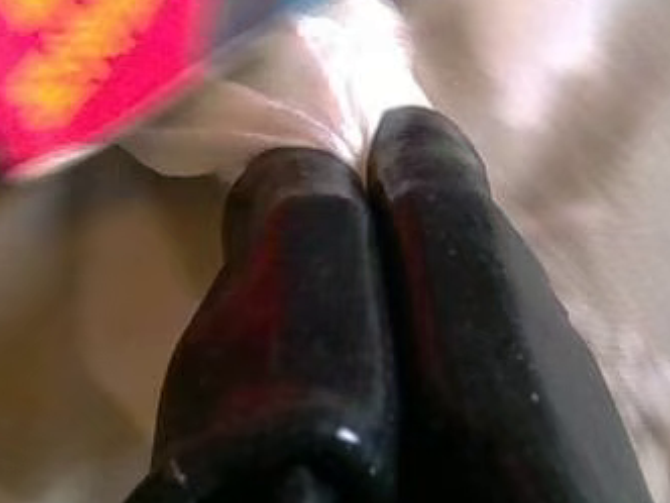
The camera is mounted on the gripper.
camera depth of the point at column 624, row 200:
12.0 cm.
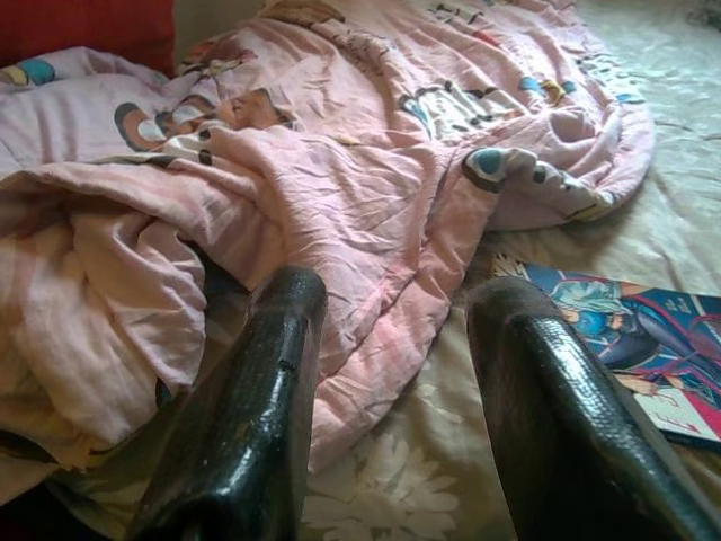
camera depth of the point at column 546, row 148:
49.7 cm.
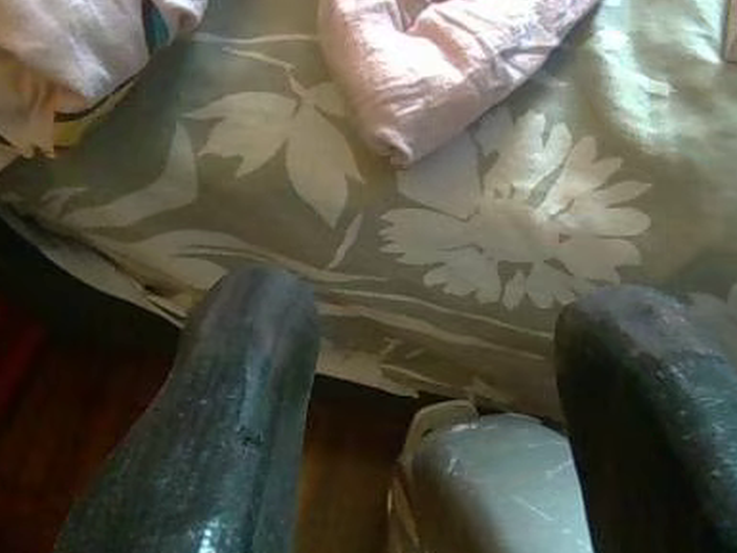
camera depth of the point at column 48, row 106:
27.9 cm.
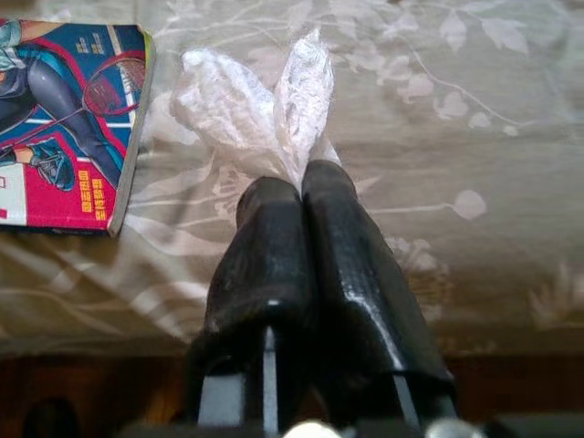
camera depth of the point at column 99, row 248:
22.5 cm.
